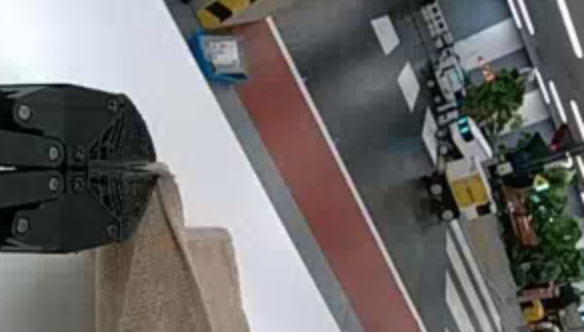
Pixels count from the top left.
Input: Which sits further from the lens, pixel column 349, row 109 or pixel column 213, row 183?
Output: Pixel column 349, row 109
Input: Which is closer to where the photo was taken from, pixel column 209, row 83 or pixel column 309, row 53?
Output: Pixel column 209, row 83
Input: At what distance from the camera does pixel column 409, row 149 appear?
Output: ~5.38m
Input: Guess how far pixel column 225, row 93 is from the lens.
Output: ~2.16m
Input: Estimate the real-world distance between pixel column 209, row 83 and pixel column 309, row 53.
Output: ~1.58m
Input: How far is it from pixel column 213, row 183 over to pixel column 349, row 109?
Output: ~3.45m
Input: How far would I have to move to get from pixel column 225, row 93 to pixel column 329, row 261 in a straight line?
Output: ~1.10m
Input: How far away does pixel column 329, row 261 sit from the point where this was shot?
Output: ~2.46m
